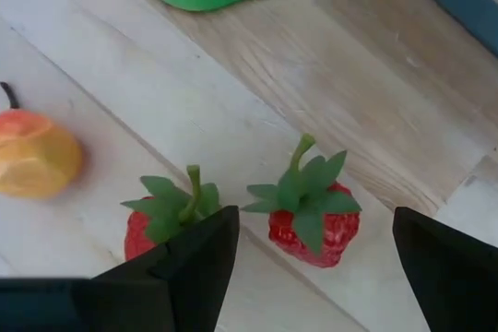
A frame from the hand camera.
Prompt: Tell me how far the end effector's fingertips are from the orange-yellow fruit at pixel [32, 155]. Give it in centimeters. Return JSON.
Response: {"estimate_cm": 9.9}

